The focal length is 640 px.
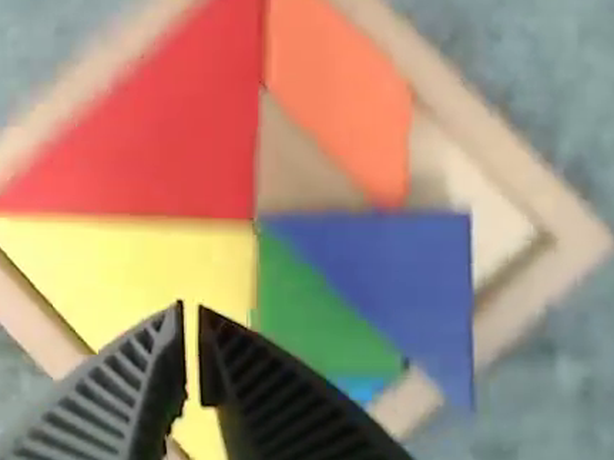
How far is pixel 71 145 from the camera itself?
15.7 cm

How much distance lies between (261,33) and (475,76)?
5.5 centimetres

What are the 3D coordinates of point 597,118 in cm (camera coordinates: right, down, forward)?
(7.2, -2.8, 16.9)

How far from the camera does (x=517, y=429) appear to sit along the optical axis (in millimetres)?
166

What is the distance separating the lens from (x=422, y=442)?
0.17m

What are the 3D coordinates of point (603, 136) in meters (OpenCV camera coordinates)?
(0.074, -0.023, 0.169)

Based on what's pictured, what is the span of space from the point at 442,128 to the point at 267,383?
86 millimetres

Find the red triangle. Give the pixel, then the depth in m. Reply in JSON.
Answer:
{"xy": [160, 126], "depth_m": 0.158}

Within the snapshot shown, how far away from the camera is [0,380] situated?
162 millimetres

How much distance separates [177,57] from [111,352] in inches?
3.23

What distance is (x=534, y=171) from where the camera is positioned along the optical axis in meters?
0.16

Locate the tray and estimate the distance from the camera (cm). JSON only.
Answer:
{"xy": [579, 239], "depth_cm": 16.0}

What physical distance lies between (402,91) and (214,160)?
49 millimetres

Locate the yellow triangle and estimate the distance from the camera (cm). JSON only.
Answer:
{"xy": [108, 271], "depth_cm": 15.6}

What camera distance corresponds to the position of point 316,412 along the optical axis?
9.8cm

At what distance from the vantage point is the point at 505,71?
169 millimetres

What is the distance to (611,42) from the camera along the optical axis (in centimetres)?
17.0

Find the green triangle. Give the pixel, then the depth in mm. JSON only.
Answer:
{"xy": [315, 319], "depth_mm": 156}
